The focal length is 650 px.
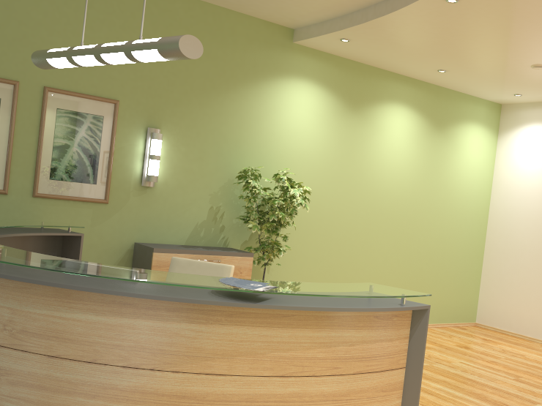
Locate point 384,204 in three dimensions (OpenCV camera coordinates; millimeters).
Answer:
(1471, 19, 8388)

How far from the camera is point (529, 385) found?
20.7 feet

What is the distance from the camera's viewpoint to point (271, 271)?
746 centimetres

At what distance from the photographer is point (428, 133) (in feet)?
28.8

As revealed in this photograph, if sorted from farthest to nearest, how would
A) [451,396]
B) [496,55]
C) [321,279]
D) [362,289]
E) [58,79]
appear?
[321,279] > [496,55] > [58,79] > [451,396] > [362,289]

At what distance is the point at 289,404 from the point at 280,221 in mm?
3959

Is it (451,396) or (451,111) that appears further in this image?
(451,111)

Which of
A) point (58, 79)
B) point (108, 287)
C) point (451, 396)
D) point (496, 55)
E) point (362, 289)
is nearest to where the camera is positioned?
point (108, 287)

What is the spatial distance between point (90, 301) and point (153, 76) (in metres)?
3.95

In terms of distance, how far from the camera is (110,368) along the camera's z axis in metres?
2.94

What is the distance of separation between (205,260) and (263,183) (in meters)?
1.31

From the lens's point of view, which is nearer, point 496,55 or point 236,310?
point 236,310

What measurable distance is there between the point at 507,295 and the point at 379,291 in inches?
258

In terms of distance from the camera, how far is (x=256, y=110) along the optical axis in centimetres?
720

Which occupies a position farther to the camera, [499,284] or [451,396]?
[499,284]

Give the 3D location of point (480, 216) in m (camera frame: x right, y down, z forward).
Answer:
(3.11, 0.21, 9.52)

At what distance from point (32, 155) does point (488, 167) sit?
6.46 meters

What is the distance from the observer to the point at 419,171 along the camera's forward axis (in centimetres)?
872

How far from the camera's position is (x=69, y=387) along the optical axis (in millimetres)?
2966

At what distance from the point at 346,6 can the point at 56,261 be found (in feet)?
13.9

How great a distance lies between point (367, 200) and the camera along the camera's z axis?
822 cm

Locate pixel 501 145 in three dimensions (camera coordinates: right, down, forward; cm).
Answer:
(343, -85, 955)

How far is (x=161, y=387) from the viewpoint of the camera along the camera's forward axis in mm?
2935
